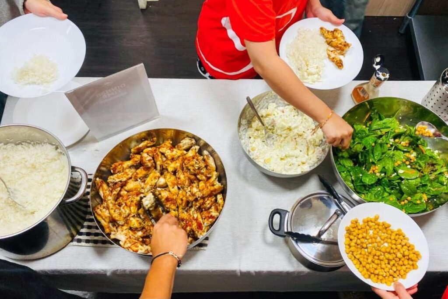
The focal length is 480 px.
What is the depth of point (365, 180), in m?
1.40
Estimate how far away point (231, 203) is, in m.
1.46
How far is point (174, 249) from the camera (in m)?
1.24
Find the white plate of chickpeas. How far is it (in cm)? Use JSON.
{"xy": [383, 245], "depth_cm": 129.9}
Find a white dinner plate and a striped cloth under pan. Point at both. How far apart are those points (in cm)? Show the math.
White dinner plate: at (395, 224), depth: about 131.3 cm
Striped cloth under pan: at (89, 223), depth: about 140.6 cm
Gap across the image: about 86.9 cm
Depth gap = 140.6 - 131.3 = 9.3 cm
Distance = sqrt(gap across the image^2 + depth gap^2) = sqrt(86.9^2 + 9.3^2) = 87.4 cm
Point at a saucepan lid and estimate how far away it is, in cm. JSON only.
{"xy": [314, 224], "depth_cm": 136.1}
